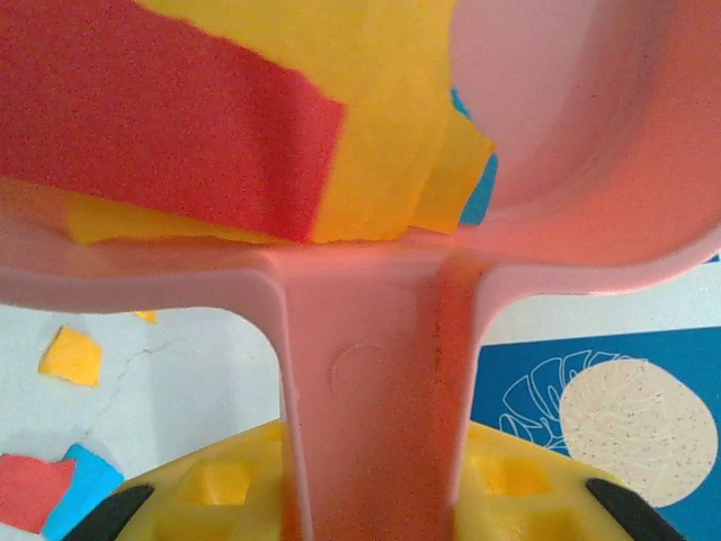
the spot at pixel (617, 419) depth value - 29.2 in
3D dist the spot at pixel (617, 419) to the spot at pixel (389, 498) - 32.6 in
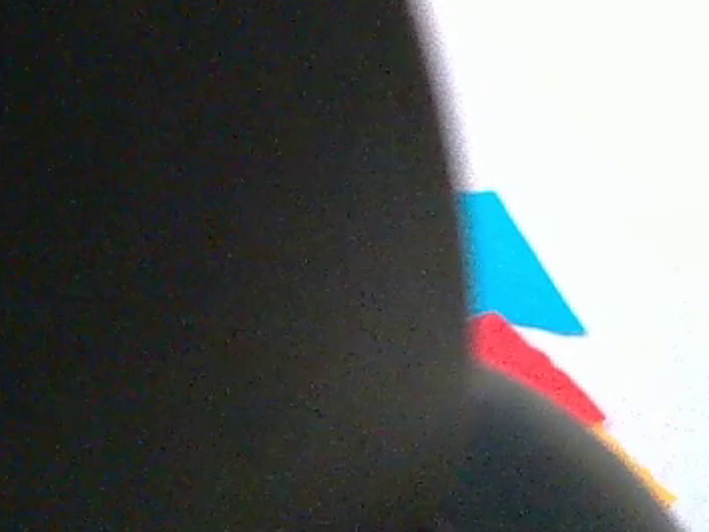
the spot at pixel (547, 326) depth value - 12.3 in
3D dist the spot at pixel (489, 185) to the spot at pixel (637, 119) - 2.9 in
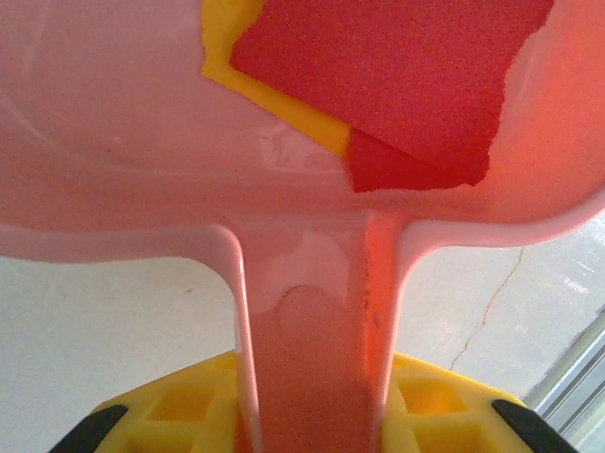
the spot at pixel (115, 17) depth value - 2.9 in
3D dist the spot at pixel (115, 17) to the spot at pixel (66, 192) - 1.4 in
